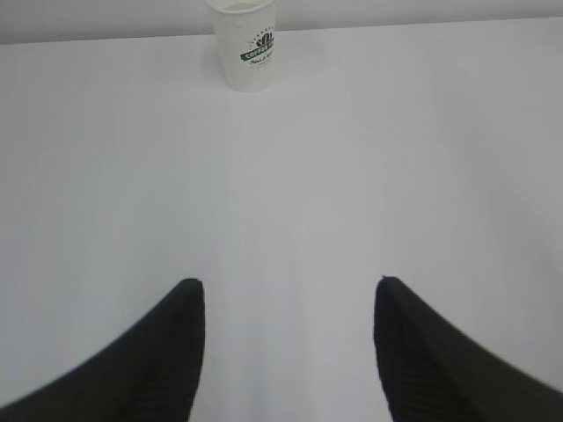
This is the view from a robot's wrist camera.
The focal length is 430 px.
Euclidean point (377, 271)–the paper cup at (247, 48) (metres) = 0.284
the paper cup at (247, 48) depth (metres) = 0.491
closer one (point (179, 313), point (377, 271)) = point (179, 313)
